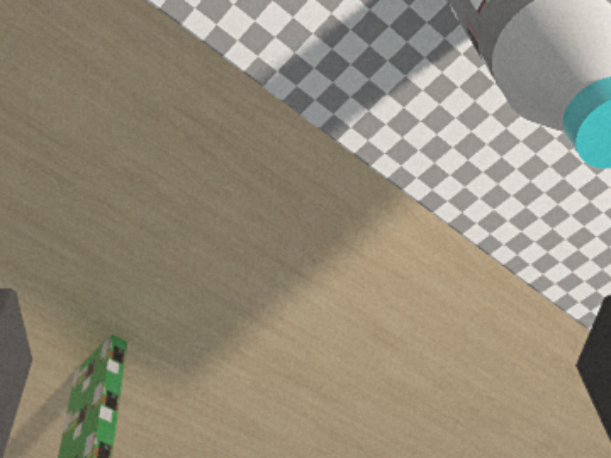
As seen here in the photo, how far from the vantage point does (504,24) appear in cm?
30.4

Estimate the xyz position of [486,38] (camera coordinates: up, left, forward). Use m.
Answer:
(0.080, -0.076, 0.318)

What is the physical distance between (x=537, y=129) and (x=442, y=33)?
0.091 metres

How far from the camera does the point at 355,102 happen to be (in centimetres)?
42.7

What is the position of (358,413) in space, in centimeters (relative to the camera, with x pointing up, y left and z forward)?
(-42.5, -12.2, 172.8)

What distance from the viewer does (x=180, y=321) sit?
1493 mm

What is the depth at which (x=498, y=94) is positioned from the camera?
43.2 centimetres

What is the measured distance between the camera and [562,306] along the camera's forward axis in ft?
1.797

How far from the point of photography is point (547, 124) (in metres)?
0.294

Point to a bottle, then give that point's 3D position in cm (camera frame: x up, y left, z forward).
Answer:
(552, 43), at (6.9, -9.1, 28.1)

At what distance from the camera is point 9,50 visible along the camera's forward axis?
1.095 meters

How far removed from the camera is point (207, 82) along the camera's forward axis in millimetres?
1162

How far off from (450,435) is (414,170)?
147.4cm
